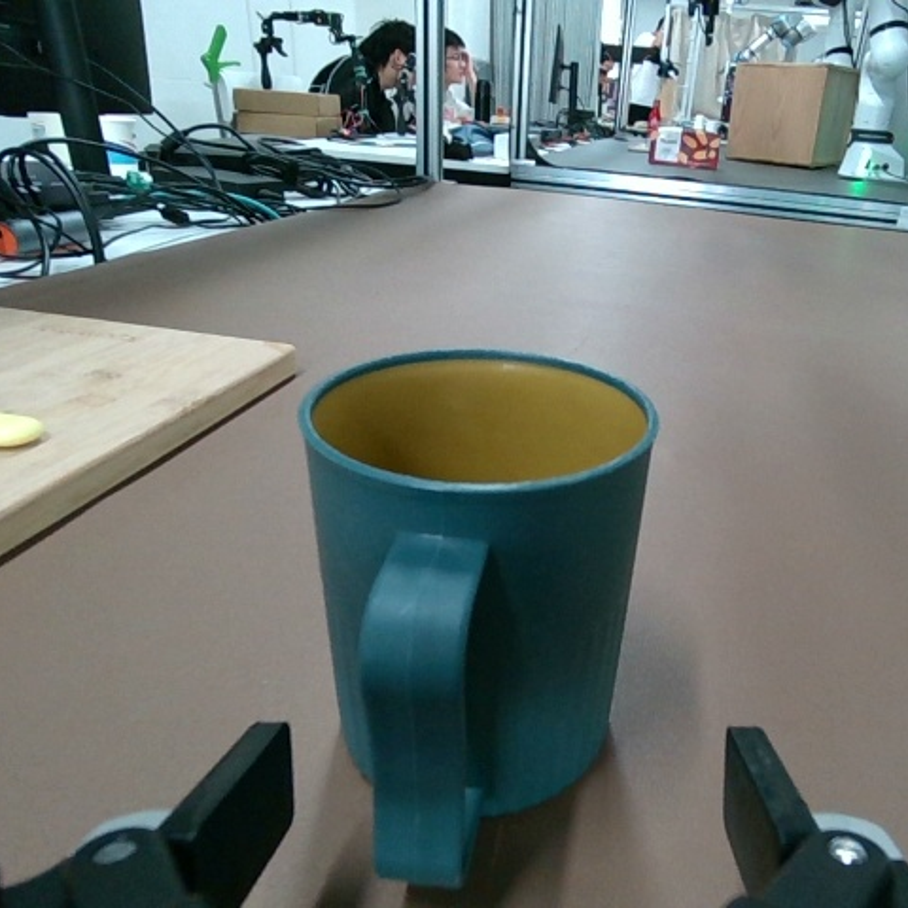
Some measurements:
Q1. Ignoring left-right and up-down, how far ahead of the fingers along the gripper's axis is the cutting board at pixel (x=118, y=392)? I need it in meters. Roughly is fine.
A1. Around 0.20 meters to go.

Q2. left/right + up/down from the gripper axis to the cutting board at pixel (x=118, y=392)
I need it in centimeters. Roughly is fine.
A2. Move 21 centimeters left and 8 centimeters up.

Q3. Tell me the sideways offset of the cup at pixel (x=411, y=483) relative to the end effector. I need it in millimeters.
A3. 17 millimeters left, approximately.

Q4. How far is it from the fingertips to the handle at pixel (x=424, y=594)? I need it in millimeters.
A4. Distance is 57 millimeters.

